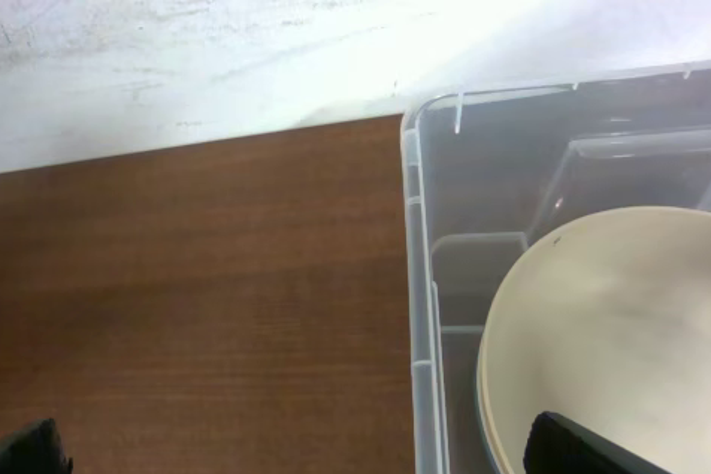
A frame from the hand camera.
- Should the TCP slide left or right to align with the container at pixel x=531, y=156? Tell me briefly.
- To bring the tool in line with the container at pixel x=531, y=156, nudge it right.
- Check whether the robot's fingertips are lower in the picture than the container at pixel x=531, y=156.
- Yes.
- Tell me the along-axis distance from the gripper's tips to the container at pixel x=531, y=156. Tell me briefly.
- The approach-axis offset between the TCP and the container at pixel x=531, y=156 is 21.6 cm.
